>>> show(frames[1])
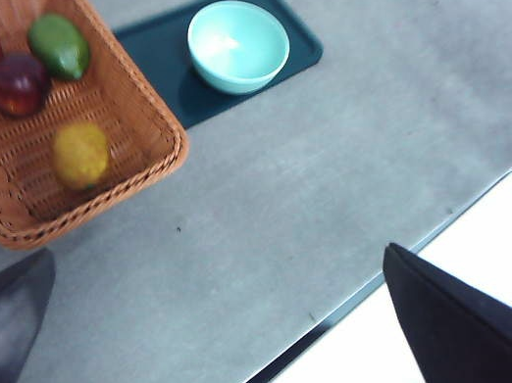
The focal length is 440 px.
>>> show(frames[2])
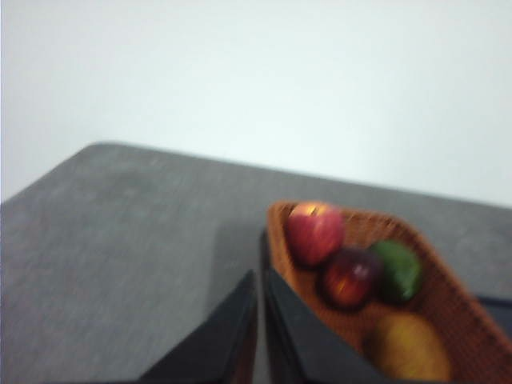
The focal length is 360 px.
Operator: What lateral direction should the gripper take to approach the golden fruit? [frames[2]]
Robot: Right
